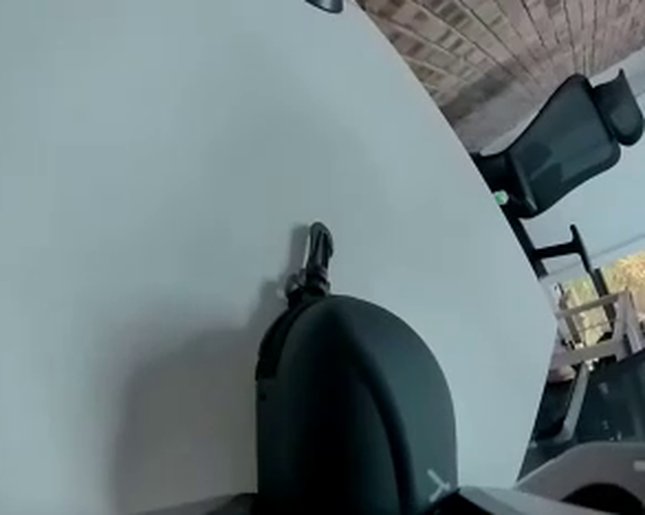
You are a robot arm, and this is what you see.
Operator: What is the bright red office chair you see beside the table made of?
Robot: The office chair beside the table isn't red; it's black or dark grey, and its back looks like mesh.
Operator: Determine whether the case at (x=351, y=414) or the office chair at (x=566, y=128) is closer to the camera.
Robot: The case
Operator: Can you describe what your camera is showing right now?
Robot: A dark rounded object with a clip at its tip sits over a pale tabletop, with a dark office chair and a brick surface in the background.
Operator: What depth would a depth sensor at the camera report for pixel (x=144, y=183), in inches?
Robot: Roughly 5.2 inches
Operator: which of pixel (x=287, y=196) and pixel (x=181, y=205) does the camera see from farther away
Robot: Pixel (x=287, y=196)
Operator: Give the depth of pixel (x=386, y=478) relative to the camera. Report lengths in inches.
Robot: Roughly 3.3 inches
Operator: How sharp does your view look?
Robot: Somewhat soft and blurry
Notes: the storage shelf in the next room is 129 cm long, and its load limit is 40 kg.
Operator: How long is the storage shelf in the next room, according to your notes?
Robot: 129 cm
